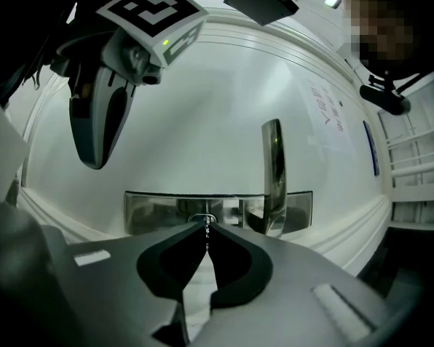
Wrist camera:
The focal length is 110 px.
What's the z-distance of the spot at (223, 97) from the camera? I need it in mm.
about 172 mm

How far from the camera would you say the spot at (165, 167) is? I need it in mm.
about 153 mm

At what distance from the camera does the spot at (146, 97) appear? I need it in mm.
about 156 mm

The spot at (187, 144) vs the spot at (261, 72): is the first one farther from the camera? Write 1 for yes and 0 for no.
0

